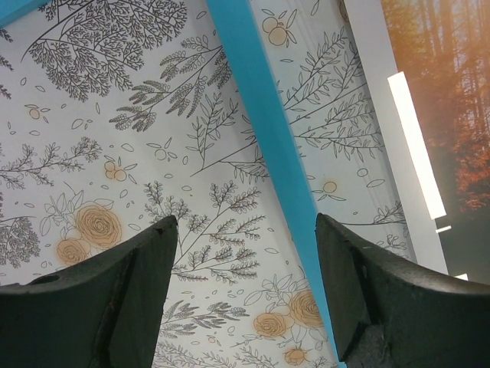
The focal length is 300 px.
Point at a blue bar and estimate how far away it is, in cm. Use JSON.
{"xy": [232, 15], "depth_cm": 16.2}
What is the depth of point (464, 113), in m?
0.165
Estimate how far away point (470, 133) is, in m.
0.169
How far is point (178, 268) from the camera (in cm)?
23.9
